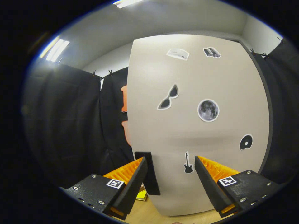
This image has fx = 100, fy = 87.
(1) Quick one: depth of the point at (110, 168)?
(a) 152 millimetres
(b) 776 millimetres
(c) 451 millimetres
(d) 262 millimetres
Solution: b
(2) Could you tell me how far apart the point at (110, 168) and the point at (108, 181) really are?
(a) 1861 millimetres
(b) 944 millimetres
Solution: b
(3) The point at (125, 52) is how far from the camera?
(a) 14952 millimetres
(b) 3448 millimetres
(c) 1656 millimetres
(d) 7180 millimetres
Solution: c
(4) What's the distance between the point at (119, 148) and the point at (125, 52)?
(a) 1903 millimetres
(b) 3696 millimetres
Solution: a
